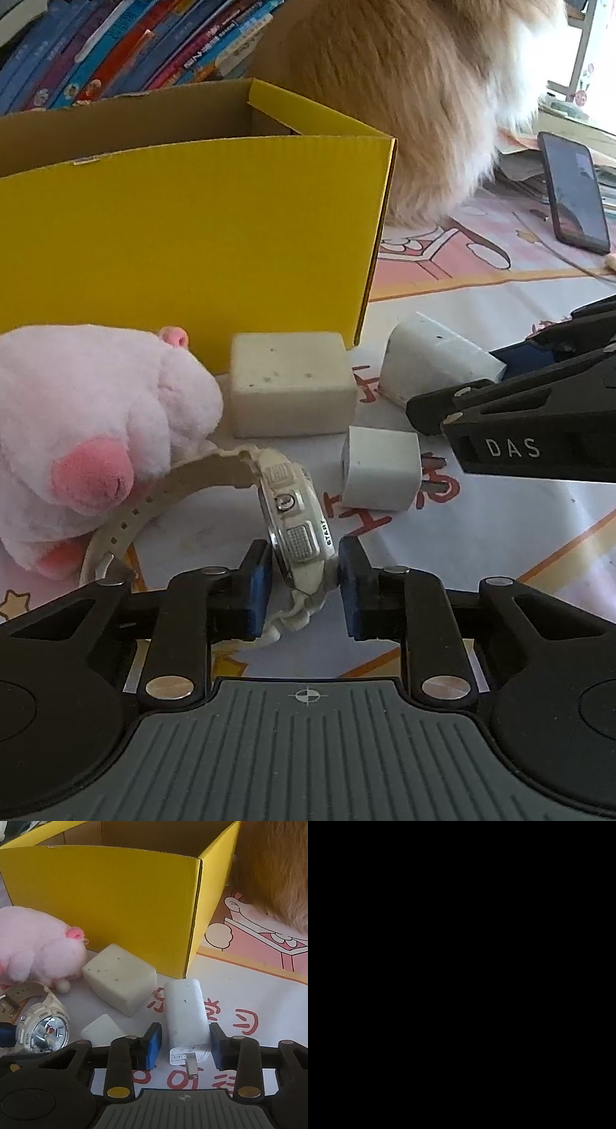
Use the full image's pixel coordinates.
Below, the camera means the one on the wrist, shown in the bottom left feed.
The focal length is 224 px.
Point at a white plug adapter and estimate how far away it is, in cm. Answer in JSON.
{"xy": [187, 1015], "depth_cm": 12.8}
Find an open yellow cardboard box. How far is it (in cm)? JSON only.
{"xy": [119, 895], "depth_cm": 15.0}
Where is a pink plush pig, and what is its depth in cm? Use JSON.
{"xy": [27, 949], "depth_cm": 14.2}
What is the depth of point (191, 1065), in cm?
11.9
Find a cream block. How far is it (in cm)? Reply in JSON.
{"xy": [119, 976], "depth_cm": 17.3}
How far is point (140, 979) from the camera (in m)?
0.173
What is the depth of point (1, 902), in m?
0.278
